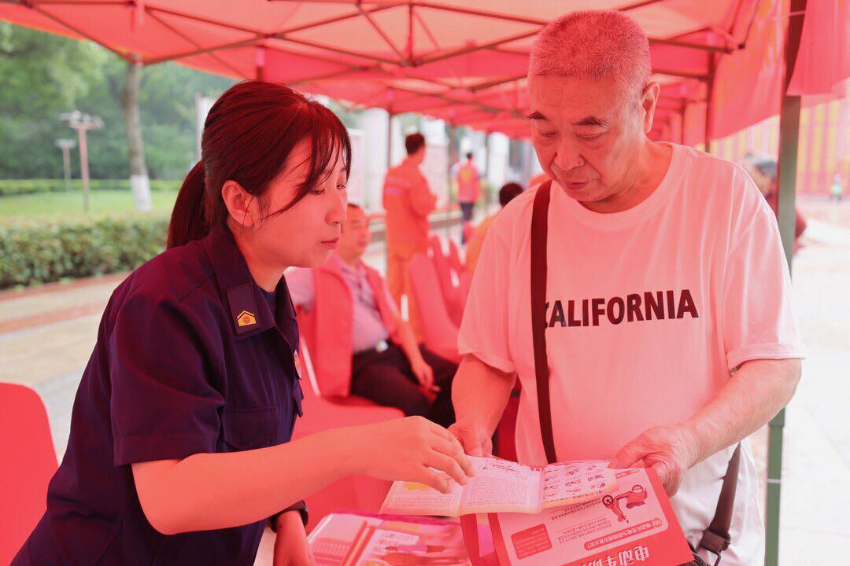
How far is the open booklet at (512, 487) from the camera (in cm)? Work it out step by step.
Edge pixels: (389, 490), (615, 481)
True span: about 36.4 cm
Span in the image = sqrt((615 - 389)^2 + (490 - 481)^2) = 226 px
Focal length: about 690 px
Distance = focal length * true span / span in the image = 690 * 36.4 / 226 = 111.1 cm
